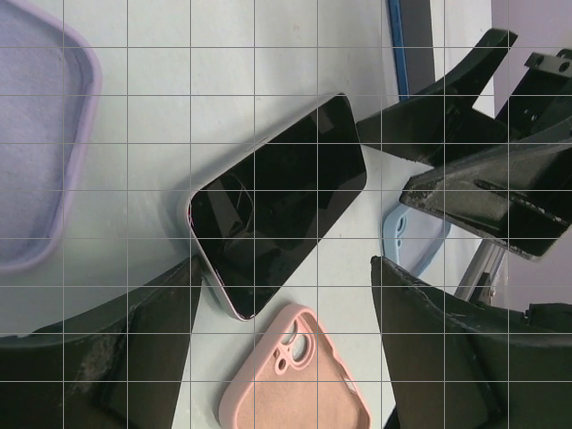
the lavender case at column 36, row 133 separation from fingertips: 9.7 cm
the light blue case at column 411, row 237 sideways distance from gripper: right: 12.1 cm
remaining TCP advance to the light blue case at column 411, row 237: 11.9 cm
